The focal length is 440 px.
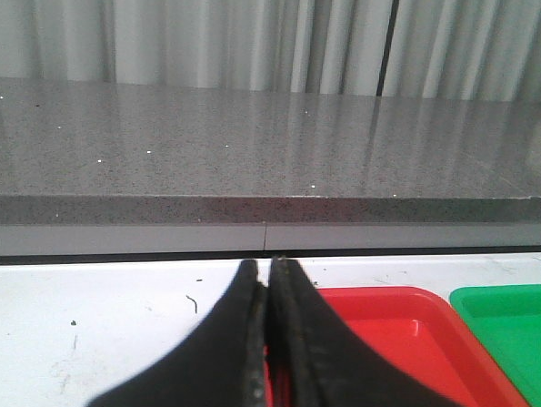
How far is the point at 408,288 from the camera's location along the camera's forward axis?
20.55 inches

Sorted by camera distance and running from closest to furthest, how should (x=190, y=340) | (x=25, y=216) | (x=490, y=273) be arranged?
(x=190, y=340)
(x=25, y=216)
(x=490, y=273)

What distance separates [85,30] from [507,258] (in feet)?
3.297

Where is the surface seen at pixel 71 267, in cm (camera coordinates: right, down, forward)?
(-24.9, 7.9, 56.5)

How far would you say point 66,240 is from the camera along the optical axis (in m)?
0.568

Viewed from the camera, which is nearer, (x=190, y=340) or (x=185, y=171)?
(x=190, y=340)

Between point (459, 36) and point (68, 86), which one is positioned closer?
point (68, 86)

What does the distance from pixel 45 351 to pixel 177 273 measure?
0.565 feet

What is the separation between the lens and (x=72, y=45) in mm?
1050

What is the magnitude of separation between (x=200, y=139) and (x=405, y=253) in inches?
14.97

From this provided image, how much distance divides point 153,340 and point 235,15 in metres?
0.884

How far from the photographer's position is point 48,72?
1089 millimetres

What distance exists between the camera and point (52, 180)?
0.566m

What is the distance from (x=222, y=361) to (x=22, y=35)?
3.912 ft

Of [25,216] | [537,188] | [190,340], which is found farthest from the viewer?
[537,188]

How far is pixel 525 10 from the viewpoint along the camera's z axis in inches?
47.61

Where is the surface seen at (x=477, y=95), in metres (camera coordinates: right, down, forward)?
(0.608, -0.318, 1.307)

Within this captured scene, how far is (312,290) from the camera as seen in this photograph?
10.0cm

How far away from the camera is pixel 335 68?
1.194m

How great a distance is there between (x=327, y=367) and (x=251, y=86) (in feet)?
3.755

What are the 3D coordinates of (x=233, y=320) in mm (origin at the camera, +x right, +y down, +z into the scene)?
(-7, 23, 88)

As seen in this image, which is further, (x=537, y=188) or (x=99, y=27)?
(x=99, y=27)

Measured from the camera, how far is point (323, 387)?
0.218 feet
